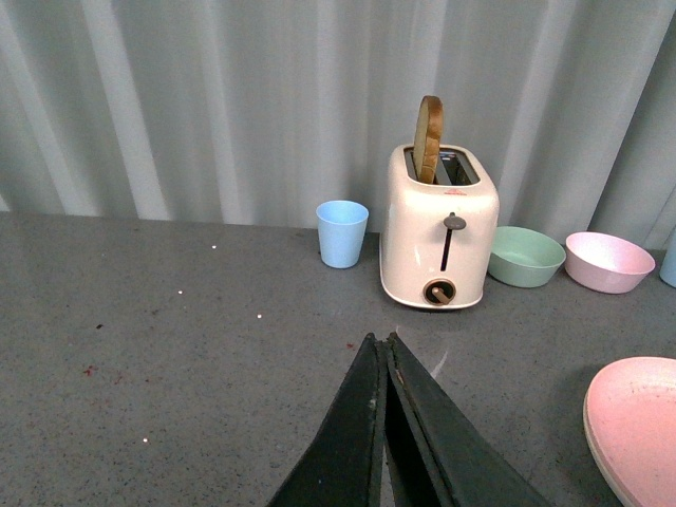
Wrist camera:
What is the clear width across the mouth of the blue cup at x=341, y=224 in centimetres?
approx. 7.2cm
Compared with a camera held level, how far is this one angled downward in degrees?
approx. 31 deg
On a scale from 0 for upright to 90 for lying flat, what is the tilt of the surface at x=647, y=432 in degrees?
approx. 84 deg
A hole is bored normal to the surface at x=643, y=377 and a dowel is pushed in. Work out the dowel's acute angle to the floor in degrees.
approx. 36 deg
